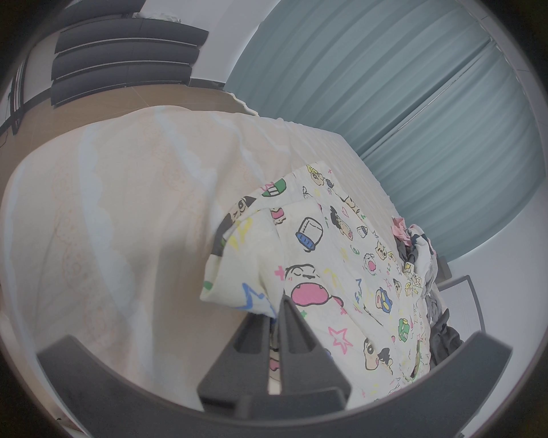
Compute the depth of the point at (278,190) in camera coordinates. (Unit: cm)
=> 14.5
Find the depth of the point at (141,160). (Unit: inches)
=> 3.3
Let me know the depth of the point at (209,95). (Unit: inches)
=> 45.3
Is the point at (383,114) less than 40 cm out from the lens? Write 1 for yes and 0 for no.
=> 0
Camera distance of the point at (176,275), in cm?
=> 6.5
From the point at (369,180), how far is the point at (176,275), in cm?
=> 86.9
